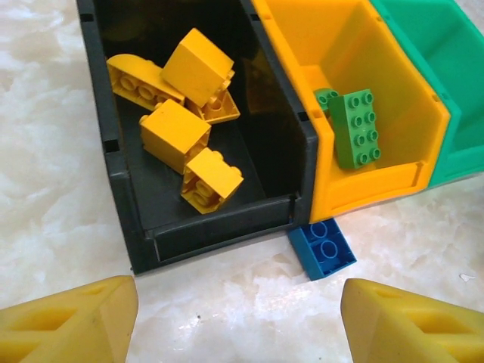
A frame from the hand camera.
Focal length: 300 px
[request] Turn the image a quarter turn counterclockwise. Which of the yellow lego located at (210,181) or the yellow-orange lego located at (137,79) would then be further right?
A) the yellow lego
B) the yellow-orange lego
[reply] A
[request] To keep clear of the yellow-orange lego located at (137,79), should the operator jog the gripper to the left or right, as seen in the camera image?
A) right
B) left
[reply] A
[request] If the yellow-orange lego located at (137,79) got shoved toward the yellow lego located at (210,181), would it move to the right from the camera's view?
A) no
B) yes
[reply] B
[request] If things can only be pushed rightward in the camera's view, which of the yellow lego located at (210,181) or the blue lego located at (320,245) should be pushed to widen the gap between them?
A) the yellow lego
B) the blue lego
[reply] B
[request] To find the orange-yellow bin located at (336,44) in a copy of this photo flipped top-to-bottom, should you look on the right or left?
A) right
B) left
[reply] A
